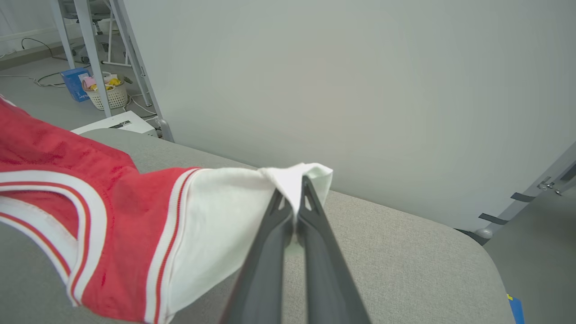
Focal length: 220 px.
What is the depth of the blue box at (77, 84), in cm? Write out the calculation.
Actual span ~ 22.7 cm
Opposite edges: (73, 68), (82, 101)
Span in the image = sqrt((82 - 73)**2 + (101 - 68)**2) = 34 px
Depth = focal length * actual span / span in the image = 220 * 22.7 / 34 = 146.9 cm
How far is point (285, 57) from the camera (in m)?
0.543
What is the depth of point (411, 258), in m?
0.391
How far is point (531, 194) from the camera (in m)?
0.488
